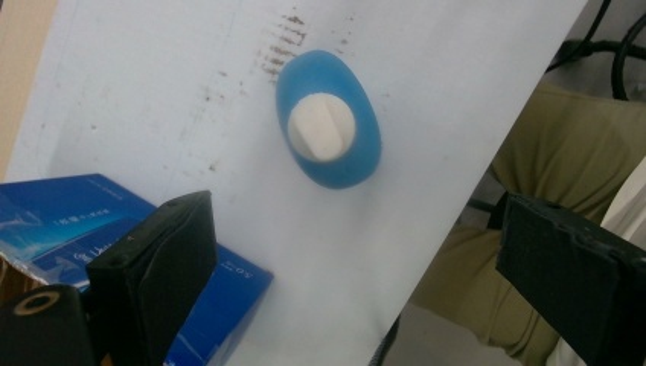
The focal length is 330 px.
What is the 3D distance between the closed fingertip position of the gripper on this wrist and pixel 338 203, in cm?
24.1

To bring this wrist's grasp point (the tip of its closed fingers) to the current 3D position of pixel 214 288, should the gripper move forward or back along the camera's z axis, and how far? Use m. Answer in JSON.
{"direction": "forward", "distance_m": 0.190}

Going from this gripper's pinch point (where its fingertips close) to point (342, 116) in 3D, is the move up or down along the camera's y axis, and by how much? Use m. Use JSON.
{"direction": "up", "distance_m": 0.038}

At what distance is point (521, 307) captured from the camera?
44.3cm

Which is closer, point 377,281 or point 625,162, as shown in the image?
point 377,281

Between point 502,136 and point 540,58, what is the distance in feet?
0.257

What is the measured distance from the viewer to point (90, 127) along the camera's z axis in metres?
0.388

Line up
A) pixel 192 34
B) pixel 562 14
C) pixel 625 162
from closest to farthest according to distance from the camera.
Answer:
pixel 562 14, pixel 192 34, pixel 625 162

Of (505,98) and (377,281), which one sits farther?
(377,281)

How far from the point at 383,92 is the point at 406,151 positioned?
0.211 feet

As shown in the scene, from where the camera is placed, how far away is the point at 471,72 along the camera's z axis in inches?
12.57

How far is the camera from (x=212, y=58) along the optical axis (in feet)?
1.166

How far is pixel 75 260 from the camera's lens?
0.821 feet

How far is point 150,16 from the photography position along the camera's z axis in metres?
0.360

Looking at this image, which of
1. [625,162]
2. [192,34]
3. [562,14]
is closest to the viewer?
[562,14]

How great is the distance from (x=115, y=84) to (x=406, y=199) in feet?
1.153

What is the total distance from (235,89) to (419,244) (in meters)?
0.257

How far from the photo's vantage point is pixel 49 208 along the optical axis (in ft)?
0.951

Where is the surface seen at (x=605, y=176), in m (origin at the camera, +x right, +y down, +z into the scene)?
(0.354, -0.009, 0.411)

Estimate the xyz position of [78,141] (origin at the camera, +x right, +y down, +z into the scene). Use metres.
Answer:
(-0.293, -0.051, 0.393)

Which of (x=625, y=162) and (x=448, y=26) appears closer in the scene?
(x=448, y=26)

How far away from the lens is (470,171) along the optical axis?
1.086 feet

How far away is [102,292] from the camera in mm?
61

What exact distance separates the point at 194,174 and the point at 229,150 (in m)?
0.051

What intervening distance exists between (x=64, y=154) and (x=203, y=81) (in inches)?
7.95

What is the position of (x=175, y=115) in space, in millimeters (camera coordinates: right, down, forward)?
(-165, -77, 370)

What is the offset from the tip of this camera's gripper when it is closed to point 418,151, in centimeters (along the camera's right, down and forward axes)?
(8.7, -4.0, 22.2)
